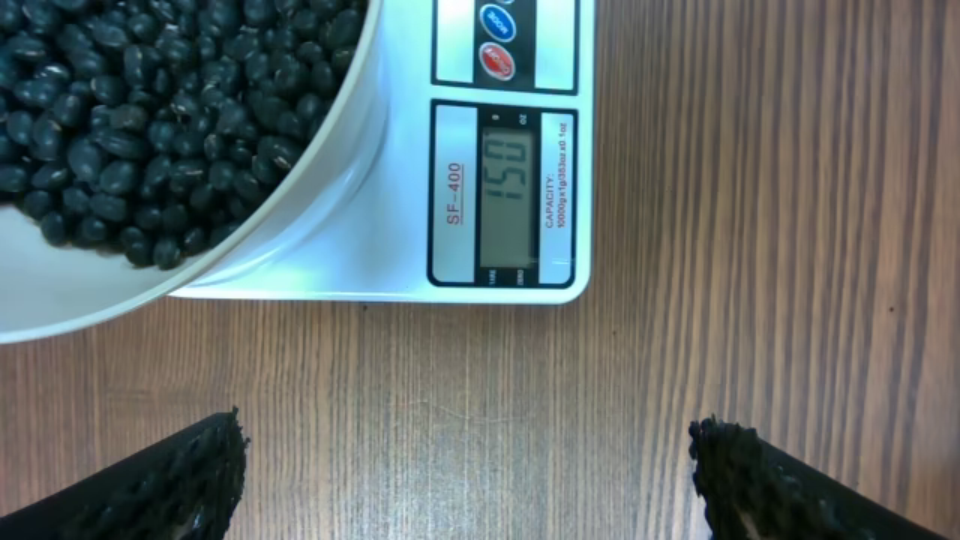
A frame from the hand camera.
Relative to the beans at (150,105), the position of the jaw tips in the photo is lower.
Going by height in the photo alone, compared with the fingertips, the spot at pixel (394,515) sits lower.
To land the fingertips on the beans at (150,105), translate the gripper 97 millimetres left, 54 millimetres up and 78 millimetres forward.
